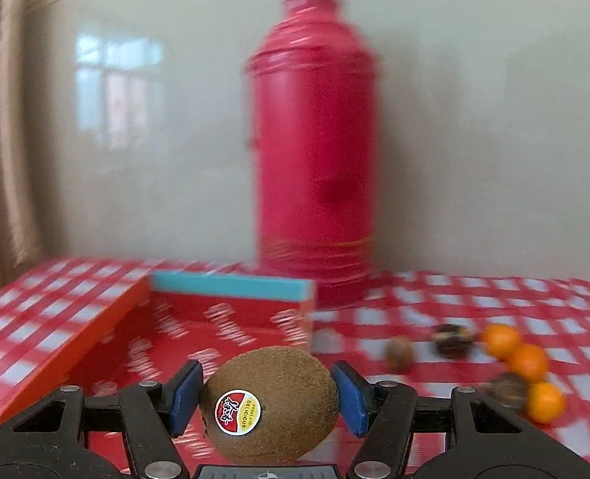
### What distance separates the box at pixel (221, 308) from the camera (millimetres)? Return JSON.
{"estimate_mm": 343}

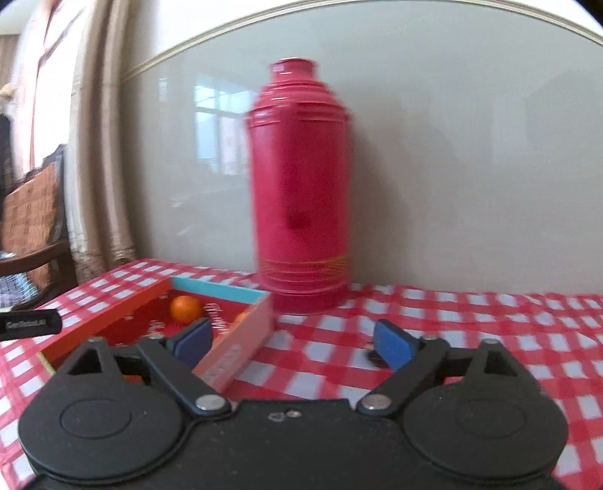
### What distance separates the shallow red cardboard box at pixel (241, 345) from the camera (millimetres)? Return JSON.
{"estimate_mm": 275}

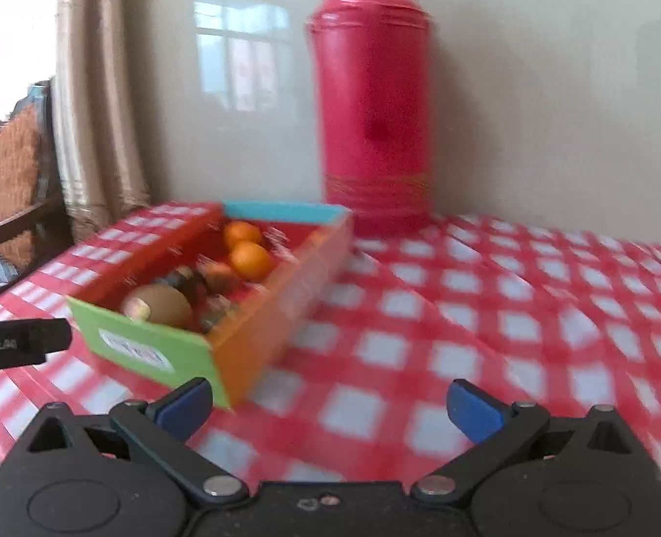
### What distance separates the spot at pixel (259, 214) from the camera (millimetres)? Return JSON.
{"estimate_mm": 415}

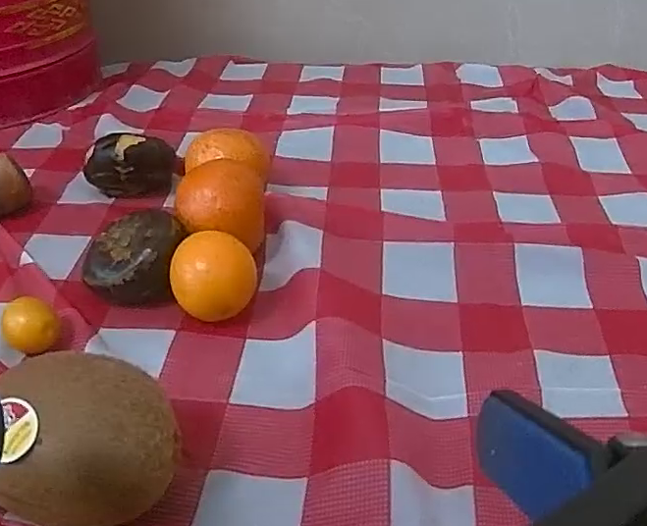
### What distance separates the spot at pixel (617, 468) from the camera (millimetres)? Return JSON.
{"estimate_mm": 83}

